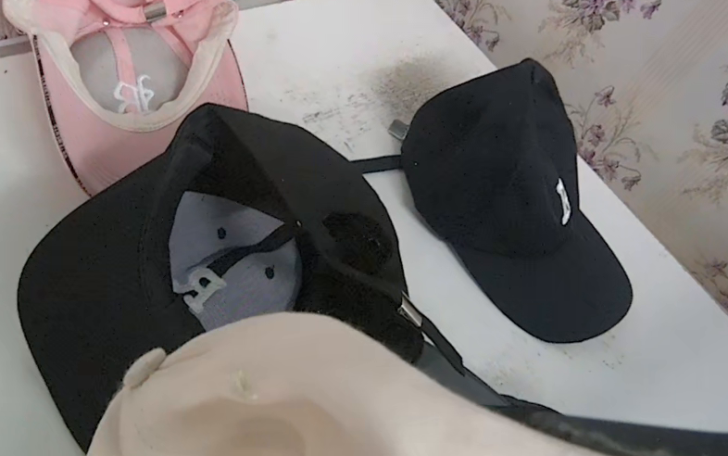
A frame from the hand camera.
* **further back: point [5, 222] or point [609, 5]:** Point [609, 5]
* **depth to the upturned black cap located at [127, 254]:** 38.9 cm
* **point [725, 226] observed depth:** 73.5 cm
